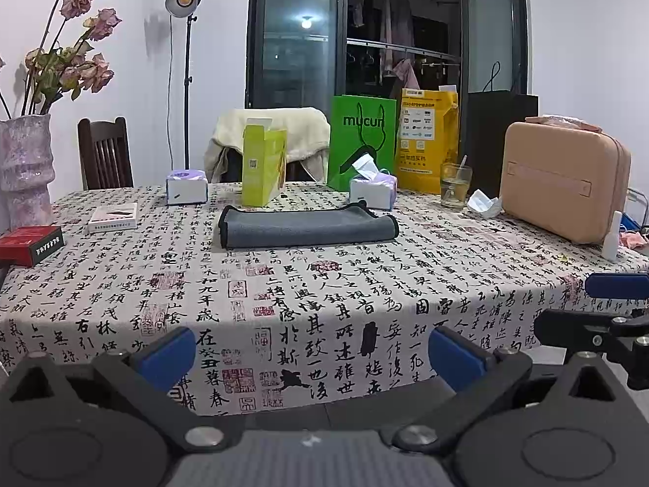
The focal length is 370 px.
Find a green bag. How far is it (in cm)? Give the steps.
Pixel: (361, 139)
Endpoints: (330, 142), (395, 145)
Size in the image = sqrt((395 - 330)^2 + (145 - 142)^2) = 65 px
Actual size: about 18.7 cm
Depth = focal length * actual size / size in the image = 370 * 18.7 / 65 = 106.4 cm
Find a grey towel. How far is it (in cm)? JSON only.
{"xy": [308, 230], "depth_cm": 57.7}
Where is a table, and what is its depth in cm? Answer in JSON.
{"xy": [364, 305], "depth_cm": 39.8}
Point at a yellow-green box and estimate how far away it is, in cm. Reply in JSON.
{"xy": [263, 166], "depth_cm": 78.0}
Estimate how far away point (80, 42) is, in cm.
60.1
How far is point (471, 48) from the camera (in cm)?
246.0
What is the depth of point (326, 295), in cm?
42.0
